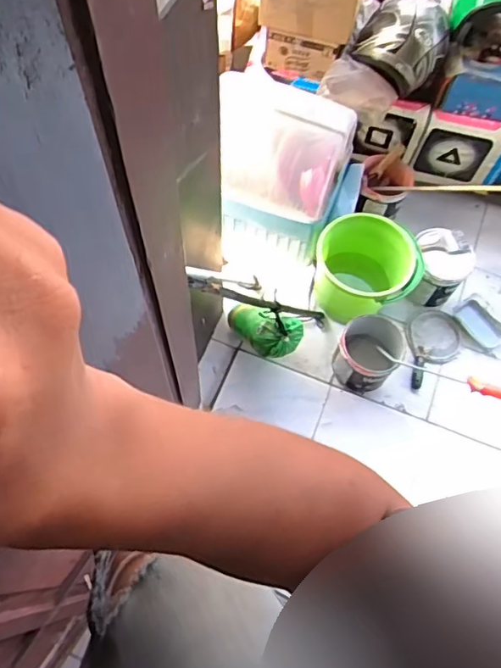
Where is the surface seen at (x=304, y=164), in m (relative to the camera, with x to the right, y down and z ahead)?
(0.150, -0.473, 1.538)

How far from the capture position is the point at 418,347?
5.820ft

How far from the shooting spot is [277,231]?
5.597ft

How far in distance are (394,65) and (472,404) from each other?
3.305ft

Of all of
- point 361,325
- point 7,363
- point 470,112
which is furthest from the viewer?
point 470,112

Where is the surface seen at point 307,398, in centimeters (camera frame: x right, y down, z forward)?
(15.6, 17.9, 156.9)

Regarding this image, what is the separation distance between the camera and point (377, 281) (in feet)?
5.90

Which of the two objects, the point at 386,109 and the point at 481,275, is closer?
the point at 386,109

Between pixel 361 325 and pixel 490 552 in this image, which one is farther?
pixel 490 552

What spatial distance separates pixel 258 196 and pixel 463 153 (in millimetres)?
703

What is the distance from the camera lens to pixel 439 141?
6.039 feet

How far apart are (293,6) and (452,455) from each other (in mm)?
1398

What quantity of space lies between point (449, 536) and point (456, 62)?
1.50 m

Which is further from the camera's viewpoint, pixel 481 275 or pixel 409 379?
pixel 481 275

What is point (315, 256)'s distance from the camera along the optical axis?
1675 mm

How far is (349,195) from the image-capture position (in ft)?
5.86

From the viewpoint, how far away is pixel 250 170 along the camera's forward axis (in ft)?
5.20

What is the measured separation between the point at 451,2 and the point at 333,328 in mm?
1029

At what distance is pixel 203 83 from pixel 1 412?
2.931 ft

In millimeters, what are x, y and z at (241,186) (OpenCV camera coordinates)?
(-28, -438, 1633)

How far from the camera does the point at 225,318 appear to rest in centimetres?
171.2

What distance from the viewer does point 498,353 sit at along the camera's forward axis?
1.74 metres

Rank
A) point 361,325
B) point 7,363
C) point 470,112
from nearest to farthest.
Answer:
point 7,363
point 361,325
point 470,112
